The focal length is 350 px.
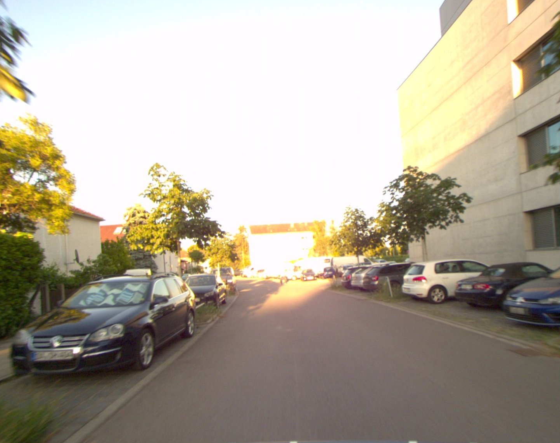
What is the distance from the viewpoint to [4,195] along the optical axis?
11.0 metres

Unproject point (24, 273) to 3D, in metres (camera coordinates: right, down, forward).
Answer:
(-6.22, 1.32, 8.80)

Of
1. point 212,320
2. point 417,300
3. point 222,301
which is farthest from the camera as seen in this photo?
point 222,301

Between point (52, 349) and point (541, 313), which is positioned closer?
point (52, 349)

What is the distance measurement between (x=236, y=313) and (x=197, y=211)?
4.24m

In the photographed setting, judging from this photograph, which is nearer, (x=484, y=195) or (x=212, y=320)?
(x=212, y=320)

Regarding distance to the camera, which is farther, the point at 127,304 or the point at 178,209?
the point at 178,209

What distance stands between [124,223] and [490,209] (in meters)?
37.2

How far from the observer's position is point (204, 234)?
11.1 metres

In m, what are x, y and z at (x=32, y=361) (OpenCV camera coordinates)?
(-3.16, 1.81, 4.48)

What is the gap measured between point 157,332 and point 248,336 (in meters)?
3.04

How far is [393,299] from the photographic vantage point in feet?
45.1

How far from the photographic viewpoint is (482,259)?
18.8 meters

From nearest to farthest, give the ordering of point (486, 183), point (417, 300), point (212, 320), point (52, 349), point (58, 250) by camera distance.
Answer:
point (52, 349)
point (212, 320)
point (417, 300)
point (486, 183)
point (58, 250)

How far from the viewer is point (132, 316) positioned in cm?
552

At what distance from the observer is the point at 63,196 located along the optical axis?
11.9 metres

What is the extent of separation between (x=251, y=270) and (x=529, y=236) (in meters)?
60.3

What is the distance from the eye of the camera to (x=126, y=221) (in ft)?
139

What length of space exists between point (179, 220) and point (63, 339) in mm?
6171

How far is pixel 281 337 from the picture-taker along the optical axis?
820 centimetres

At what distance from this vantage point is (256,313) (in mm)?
12665

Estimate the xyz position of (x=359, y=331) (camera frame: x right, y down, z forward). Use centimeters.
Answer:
(198, 271, 832)

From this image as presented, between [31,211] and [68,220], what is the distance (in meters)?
1.56
